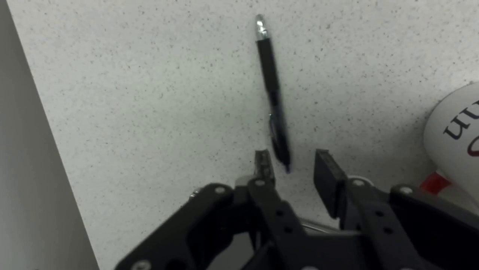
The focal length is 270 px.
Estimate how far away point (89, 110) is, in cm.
28.5
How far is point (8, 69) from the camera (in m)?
0.323
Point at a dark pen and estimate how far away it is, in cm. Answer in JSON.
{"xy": [278, 134], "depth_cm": 25.5}
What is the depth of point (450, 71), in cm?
20.9
